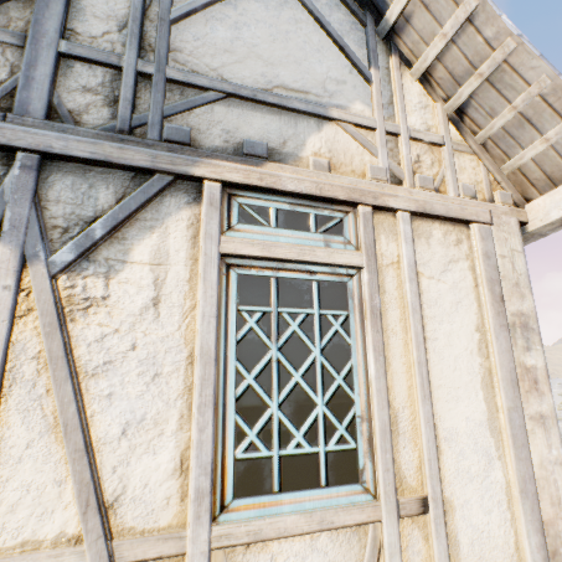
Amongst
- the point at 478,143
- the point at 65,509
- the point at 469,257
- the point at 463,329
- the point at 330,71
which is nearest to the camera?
the point at 65,509

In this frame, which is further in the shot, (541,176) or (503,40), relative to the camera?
(541,176)

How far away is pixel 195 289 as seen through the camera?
2.19 meters

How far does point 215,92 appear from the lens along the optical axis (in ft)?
8.86

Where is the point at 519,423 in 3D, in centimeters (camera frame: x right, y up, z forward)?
(159, -95, 249)

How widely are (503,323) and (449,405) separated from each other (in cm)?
76

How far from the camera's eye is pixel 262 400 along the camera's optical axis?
212 centimetres

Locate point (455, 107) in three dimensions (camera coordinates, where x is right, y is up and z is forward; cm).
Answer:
(148, 146, 324)

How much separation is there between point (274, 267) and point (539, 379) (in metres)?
2.08

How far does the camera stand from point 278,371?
219cm

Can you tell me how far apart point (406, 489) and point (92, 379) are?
5.81 ft

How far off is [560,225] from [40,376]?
12.1 feet

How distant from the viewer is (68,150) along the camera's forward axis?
217 cm

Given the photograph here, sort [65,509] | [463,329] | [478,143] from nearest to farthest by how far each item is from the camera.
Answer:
[65,509] < [463,329] < [478,143]

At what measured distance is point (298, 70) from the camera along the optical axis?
3.00 metres

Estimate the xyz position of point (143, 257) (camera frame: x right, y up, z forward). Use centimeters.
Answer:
(-71, 12, 216)

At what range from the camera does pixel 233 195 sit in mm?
2418

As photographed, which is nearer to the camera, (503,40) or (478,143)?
(503,40)

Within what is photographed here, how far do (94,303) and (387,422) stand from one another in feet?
5.55

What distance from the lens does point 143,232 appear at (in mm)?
2201

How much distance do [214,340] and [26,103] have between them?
164cm

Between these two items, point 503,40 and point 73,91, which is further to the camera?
point 503,40

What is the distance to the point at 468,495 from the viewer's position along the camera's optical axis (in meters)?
2.29
